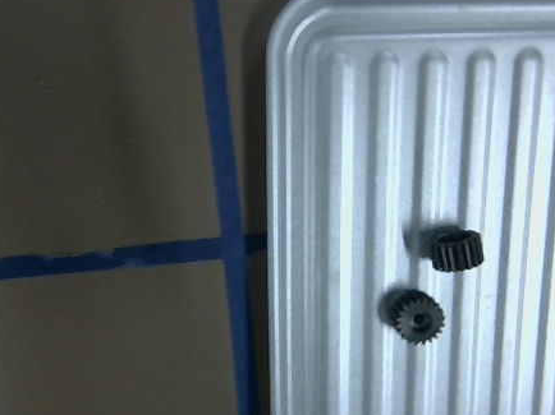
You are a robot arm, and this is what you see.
Looking at the black gear @ (416, 316), how wide is it? [inches] Number only.
Answer: 0.9
What depth would a depth sensor at the camera report for the metal tray @ (495, 106)? [inches] Number only.
Answer: 10.2
Looking at this photo, what's the depth of the black gear @ (416, 316)? [inches] Number only.
Answer: 10.6
